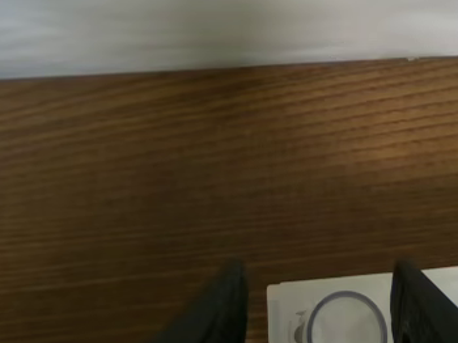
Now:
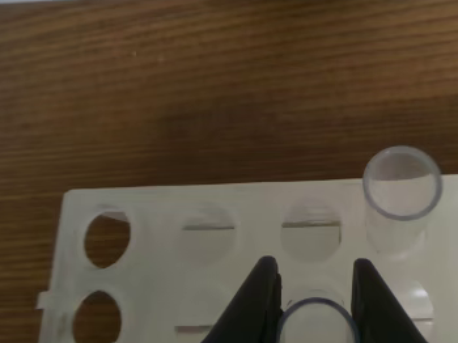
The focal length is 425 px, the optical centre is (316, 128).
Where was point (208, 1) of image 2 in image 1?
[288, 75]
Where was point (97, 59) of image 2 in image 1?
[181, 132]
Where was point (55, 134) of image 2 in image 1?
[142, 211]
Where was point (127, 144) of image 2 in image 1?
[220, 220]
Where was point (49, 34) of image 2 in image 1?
[128, 107]
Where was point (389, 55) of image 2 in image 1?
out of view
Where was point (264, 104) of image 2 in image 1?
[356, 176]
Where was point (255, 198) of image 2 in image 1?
[456, 284]
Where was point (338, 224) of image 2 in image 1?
out of view
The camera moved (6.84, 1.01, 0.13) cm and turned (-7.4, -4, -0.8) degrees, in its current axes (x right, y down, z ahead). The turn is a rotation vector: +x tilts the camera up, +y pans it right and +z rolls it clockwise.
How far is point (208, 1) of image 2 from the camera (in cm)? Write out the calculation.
Same point in image 1: (288, 75)
Lens distortion: small
With the camera's turn undone = (288, 75) rotated by (7.4, 4, 0.8) degrees = (319, 18)
Shift in x = 319 - 208 = 111 px
Pixels from centre = 319 - 316 = 3 px
Depth = (focal length · move right - pixels from centre · move ahead) / shift = (425 · 6.84 - 3 · 0.13) / 111 = (2907 - 0.39) / 111 = 2906.61 / 111 = 26.2 cm
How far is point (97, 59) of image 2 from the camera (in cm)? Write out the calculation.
Same point in image 1: (181, 132)
Lens distortion: small
With the camera's turn undone = (181, 132) rotated by (7.4, 4, 0.8) degrees = (213, 76)
Shift in x = 213 - 97 = 116 px
Pixels from centre = 213 - 316 = -103 px
Depth = (focal length · move right - pixels from centre · move ahead) / shift = (425 · 6.84 - (-103) · 0.13) / 116 = (2907 - (-13.39)) / 116 = 2920.39 / 116 = 25.2 cm
